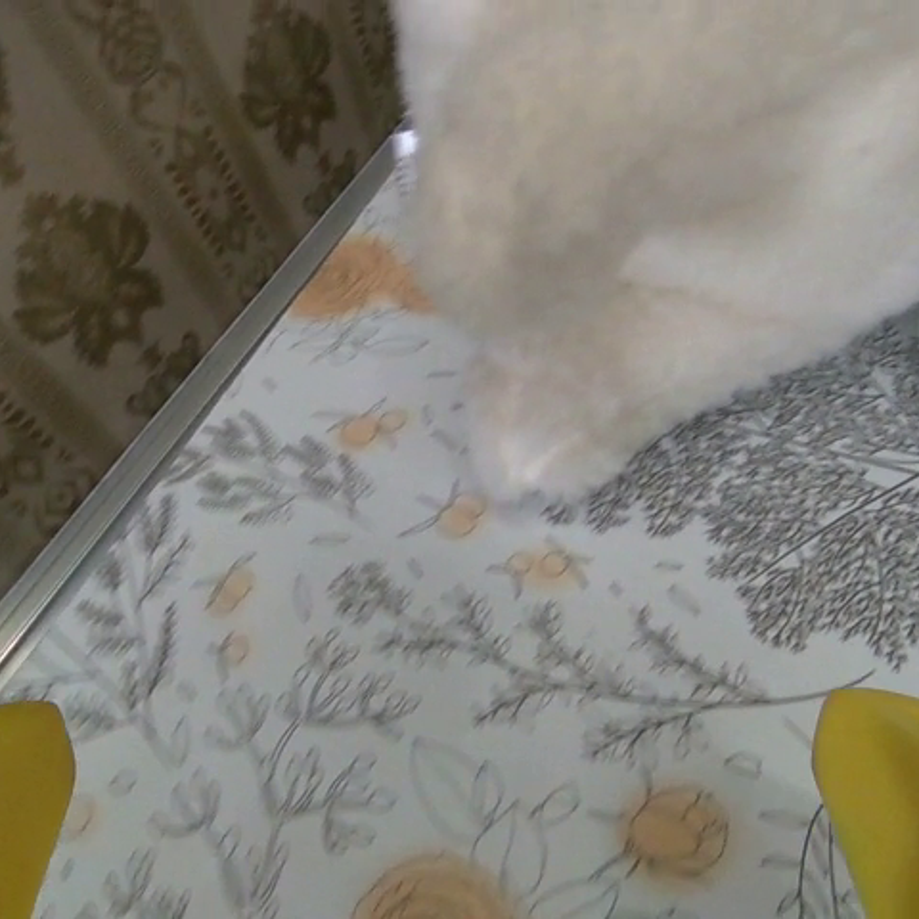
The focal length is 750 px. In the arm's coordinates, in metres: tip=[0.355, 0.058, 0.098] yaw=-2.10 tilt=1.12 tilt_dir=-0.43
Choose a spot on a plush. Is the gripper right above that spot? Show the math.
Plush: pixel (705, 213)
Going straight down, the gripper lands at: (518, 855)
Gap right in the image ≈ 0.056 m
Gap up in the image ≈ 0.099 m
Image right, in the arm's axes = (cos(yaw), sin(yaw)) = (cos(-2.10), sin(-2.10)) = (-0.505, -0.863)
Image up, in the arm's axes = (-sin(yaw), cos(yaw)) = (0.863, -0.505)
Move = gap right × image right + gap up × image up = 0.056 × (-0.505, -0.863) + 0.099 × (0.863, -0.505) = (0.057, -0.098) m
New position = tip + move = (0.355, 0.058) + (0.057, -0.098) = (0.412, -0.040) m
Length of the move = √(0.057² + (-0.098)²) = 0.113 m
Lined up (within 0.02 m)? 0.113 ≥ 0.02, so no
